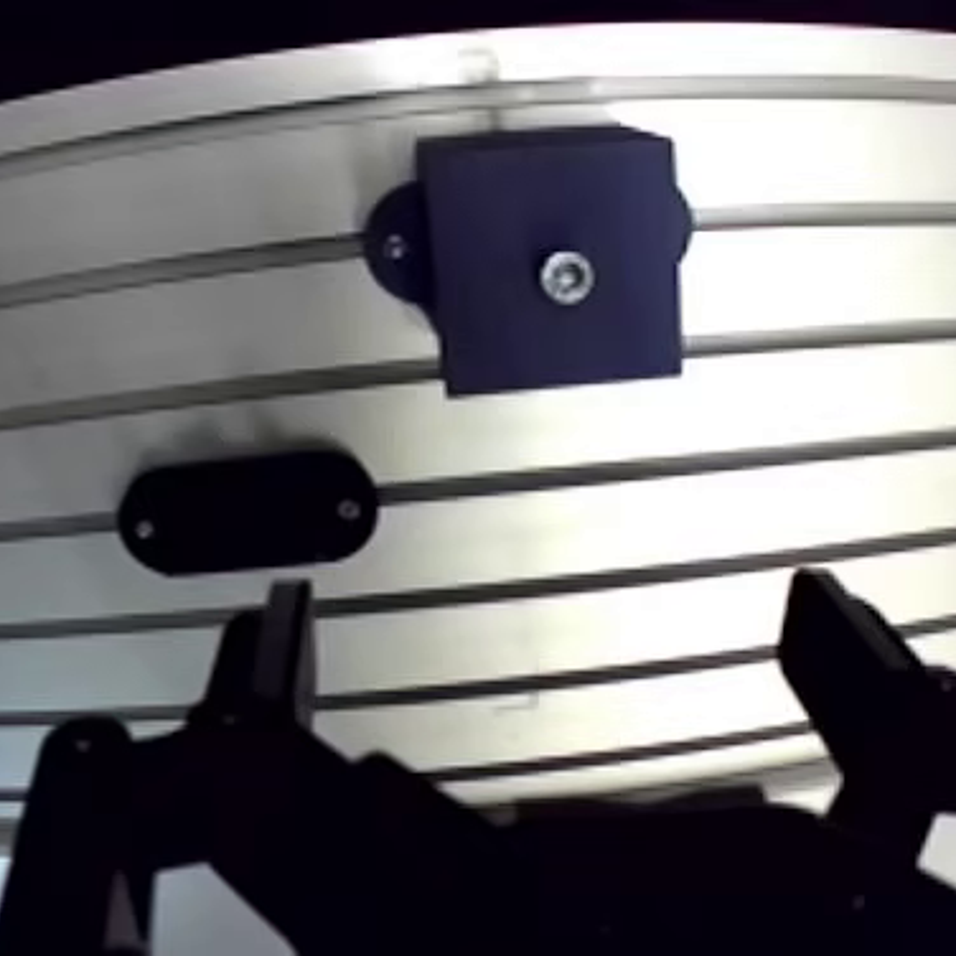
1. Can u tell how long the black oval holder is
10.5 cm
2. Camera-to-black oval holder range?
37.4 cm
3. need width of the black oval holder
4.6 cm
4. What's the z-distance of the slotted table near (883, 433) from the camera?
37.4 cm
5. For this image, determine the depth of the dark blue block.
27.6 cm
